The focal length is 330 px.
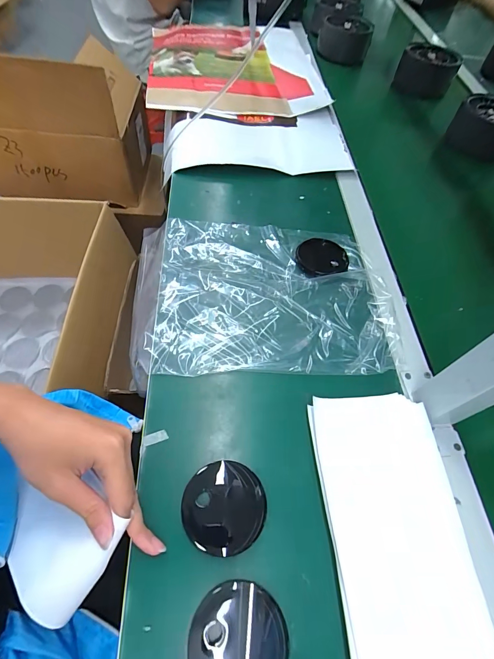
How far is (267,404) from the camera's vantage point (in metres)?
0.369

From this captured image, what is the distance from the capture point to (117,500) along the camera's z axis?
27.5 centimetres

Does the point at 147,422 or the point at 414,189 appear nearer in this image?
the point at 147,422

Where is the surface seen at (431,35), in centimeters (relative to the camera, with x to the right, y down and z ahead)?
(68.6, -109.3, 123.5)

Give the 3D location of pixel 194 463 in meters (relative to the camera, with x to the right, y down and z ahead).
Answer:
(-0.053, 0.134, 0.331)

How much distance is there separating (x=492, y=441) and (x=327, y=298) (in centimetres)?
29.0

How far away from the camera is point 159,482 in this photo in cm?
31.9

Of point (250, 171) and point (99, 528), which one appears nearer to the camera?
point (99, 528)

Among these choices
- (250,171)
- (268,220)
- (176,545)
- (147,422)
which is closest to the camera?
(176,545)

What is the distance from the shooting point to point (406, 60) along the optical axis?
2.672ft

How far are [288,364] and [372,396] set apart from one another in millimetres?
103

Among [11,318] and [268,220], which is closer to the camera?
[268,220]

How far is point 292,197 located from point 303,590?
1.747ft

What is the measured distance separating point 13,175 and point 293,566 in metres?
1.126

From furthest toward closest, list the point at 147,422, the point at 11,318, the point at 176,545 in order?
the point at 11,318 > the point at 147,422 > the point at 176,545

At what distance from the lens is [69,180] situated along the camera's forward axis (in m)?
0.941

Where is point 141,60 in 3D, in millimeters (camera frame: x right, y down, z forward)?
(-367, -931, 1149)

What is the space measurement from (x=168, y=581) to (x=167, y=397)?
0.537 feet

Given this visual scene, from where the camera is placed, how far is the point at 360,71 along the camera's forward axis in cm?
95.3

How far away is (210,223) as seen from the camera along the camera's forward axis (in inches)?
20.42

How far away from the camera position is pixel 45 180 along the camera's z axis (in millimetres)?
937

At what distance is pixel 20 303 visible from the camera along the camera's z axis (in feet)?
2.937

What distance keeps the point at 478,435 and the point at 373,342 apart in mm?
202
